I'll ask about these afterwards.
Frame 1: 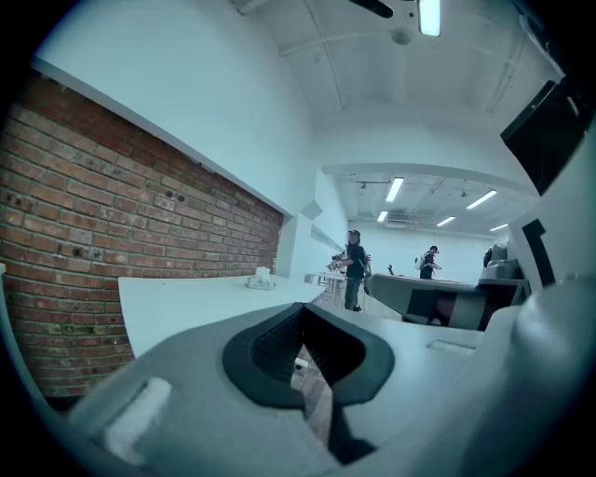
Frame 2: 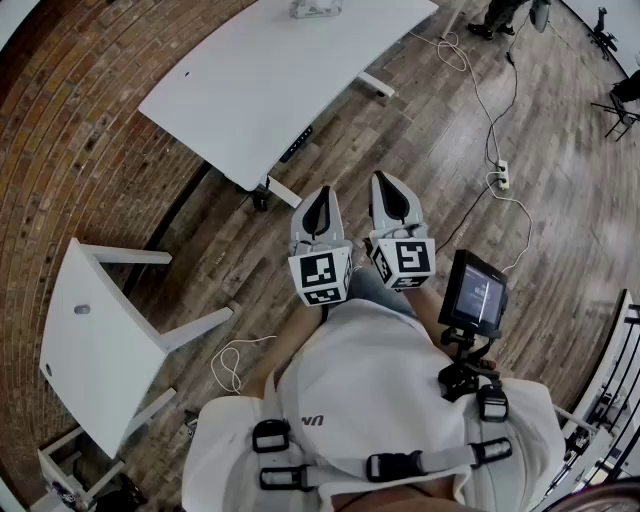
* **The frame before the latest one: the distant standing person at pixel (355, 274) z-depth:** 2.02m
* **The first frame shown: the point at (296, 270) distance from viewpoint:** 1.54m
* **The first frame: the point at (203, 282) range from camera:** 0.67m
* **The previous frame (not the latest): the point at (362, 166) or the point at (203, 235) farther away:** the point at (362, 166)
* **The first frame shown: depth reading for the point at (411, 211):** 4.22m
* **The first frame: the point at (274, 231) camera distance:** 1.43m
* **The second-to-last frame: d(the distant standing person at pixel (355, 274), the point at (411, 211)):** 4.13m
